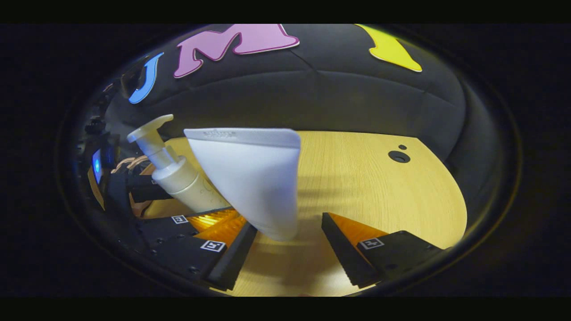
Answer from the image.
The distance from the camera to point x=376, y=101 is 0.229 meters.
Straight-line distance, point x=198, y=97 to point x=376, y=114: 0.536 meters.
Ranking point x=198, y=97 and point x=326, y=88 by depth, the farther comes out as point x=198, y=97.
The distance between the lens and point x=376, y=114 is 0.268 meters.
The direct distance between point x=246, y=89 and point x=326, y=88 works out to 0.201 meters.
Measured in 3D, the distance from point x=257, y=86 to point x=315, y=97 is 0.148 meters.
From where the picture was taken, point x=315, y=97 is about 0.276 meters away.
